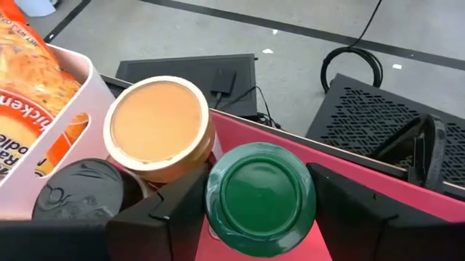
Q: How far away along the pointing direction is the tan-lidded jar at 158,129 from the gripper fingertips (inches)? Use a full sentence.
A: In the gripper's forward direction, the gap from the tips to the tan-lidded jar at 158,129 measures 0.9 in.
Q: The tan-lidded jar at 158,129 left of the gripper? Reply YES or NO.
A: YES
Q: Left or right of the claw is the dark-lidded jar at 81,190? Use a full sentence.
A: From the hand's current position, the dark-lidded jar at 81,190 is to the left.
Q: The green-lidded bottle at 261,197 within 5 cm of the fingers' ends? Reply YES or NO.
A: YES
